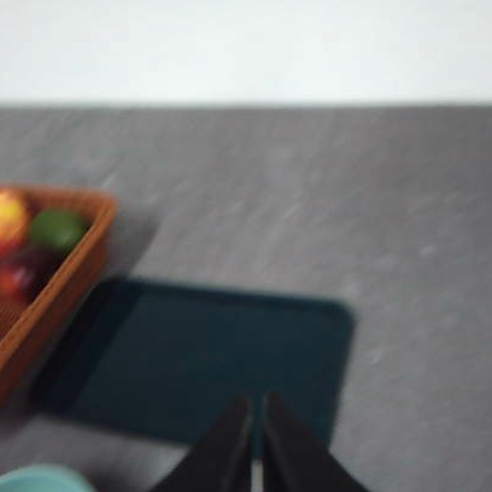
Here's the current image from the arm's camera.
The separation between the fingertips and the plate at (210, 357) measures 362 millimeters.
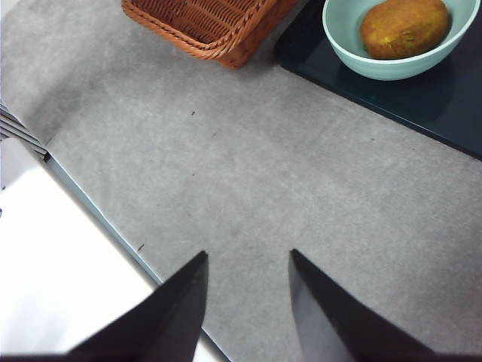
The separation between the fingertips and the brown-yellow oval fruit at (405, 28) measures 268 millimeters.
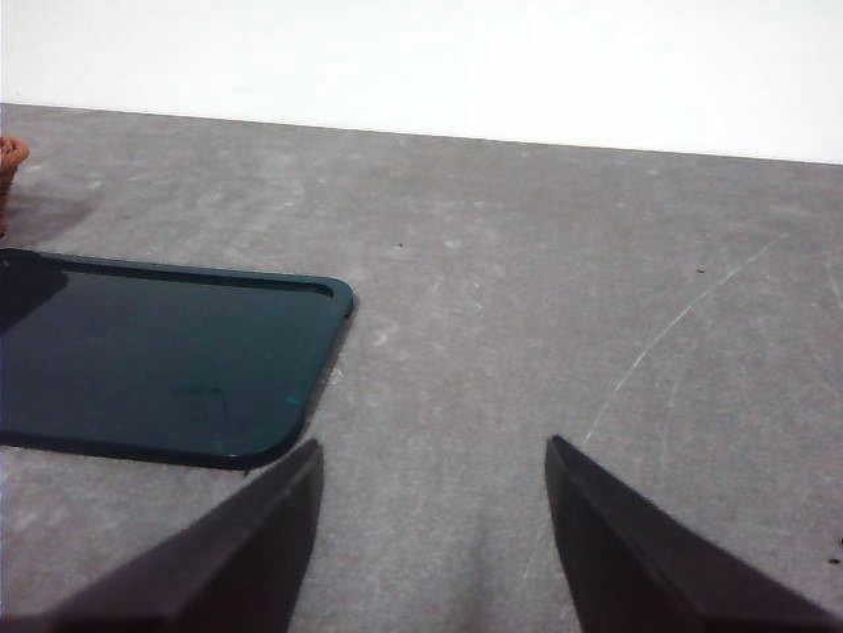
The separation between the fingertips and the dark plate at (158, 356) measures 256 millimeters.
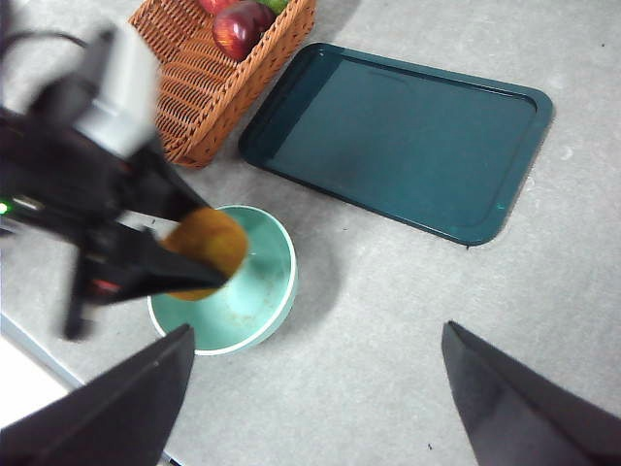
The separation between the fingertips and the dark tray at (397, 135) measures 324 millimeters.
